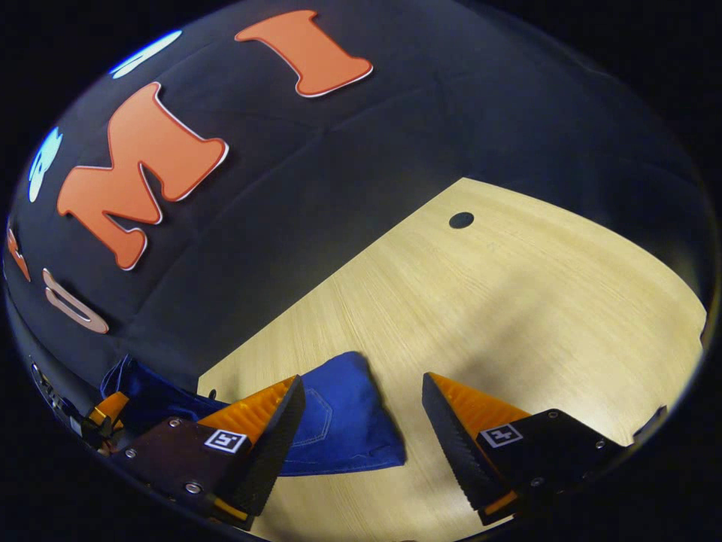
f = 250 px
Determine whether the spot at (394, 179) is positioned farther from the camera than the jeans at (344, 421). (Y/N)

Y

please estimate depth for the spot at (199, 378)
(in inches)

about 25.7in

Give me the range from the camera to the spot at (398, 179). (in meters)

about 0.493m

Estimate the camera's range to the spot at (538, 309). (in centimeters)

about 25.8cm

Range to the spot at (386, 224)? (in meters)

about 0.560m

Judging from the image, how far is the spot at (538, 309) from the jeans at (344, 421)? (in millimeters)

about 310mm

